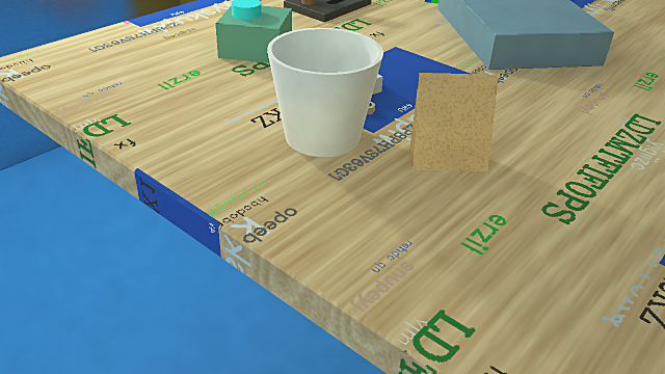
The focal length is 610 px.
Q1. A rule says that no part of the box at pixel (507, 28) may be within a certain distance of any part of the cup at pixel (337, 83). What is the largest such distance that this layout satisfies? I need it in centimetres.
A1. 18 cm

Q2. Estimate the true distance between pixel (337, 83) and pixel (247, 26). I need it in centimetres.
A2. 20 cm

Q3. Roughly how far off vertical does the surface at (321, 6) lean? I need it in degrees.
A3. 89°

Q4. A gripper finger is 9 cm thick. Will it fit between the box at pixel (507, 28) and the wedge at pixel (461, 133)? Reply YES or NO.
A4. YES

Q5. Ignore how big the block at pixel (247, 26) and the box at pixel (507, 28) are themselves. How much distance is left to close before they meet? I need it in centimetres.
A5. 19 cm

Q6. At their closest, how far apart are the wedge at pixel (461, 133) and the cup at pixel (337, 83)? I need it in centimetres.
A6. 3 cm

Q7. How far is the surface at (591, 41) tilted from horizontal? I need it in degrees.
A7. 90°

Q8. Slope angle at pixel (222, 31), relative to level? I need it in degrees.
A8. 90°

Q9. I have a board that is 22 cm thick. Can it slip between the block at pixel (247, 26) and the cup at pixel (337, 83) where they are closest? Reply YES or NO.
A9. NO

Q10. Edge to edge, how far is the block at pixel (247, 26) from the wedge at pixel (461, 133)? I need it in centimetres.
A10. 19 cm

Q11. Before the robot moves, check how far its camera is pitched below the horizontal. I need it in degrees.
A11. 36°

